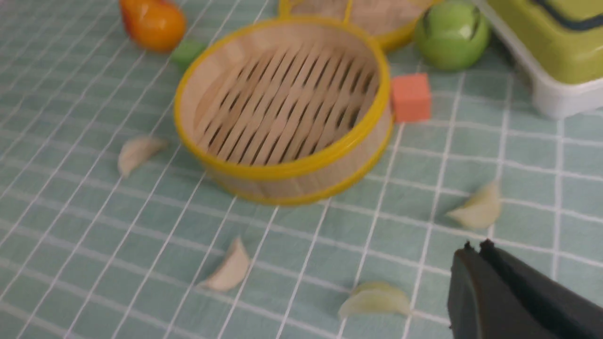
The camera sees the spot at (305, 275) at a depth of 37.9 cm.
The camera sees the spot at (118, 149) at a depth of 52.3 cm.
The camera sees the spot at (289, 74) at a depth of 49.2 cm.
The camera sees the spot at (228, 231) at a depth of 42.1 cm.
The camera sees the spot at (104, 106) at a depth of 57.4 cm.
